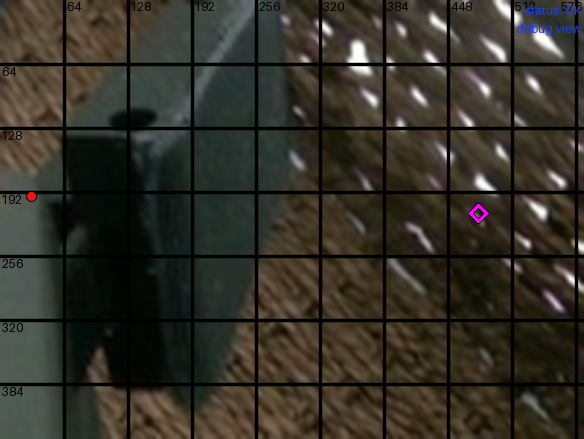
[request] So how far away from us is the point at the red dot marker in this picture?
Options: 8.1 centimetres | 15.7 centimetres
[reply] 8.1 centimetres
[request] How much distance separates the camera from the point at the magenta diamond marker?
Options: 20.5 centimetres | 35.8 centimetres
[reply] 20.5 centimetres
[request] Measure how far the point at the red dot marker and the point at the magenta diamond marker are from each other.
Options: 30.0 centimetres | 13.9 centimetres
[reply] 13.9 centimetres
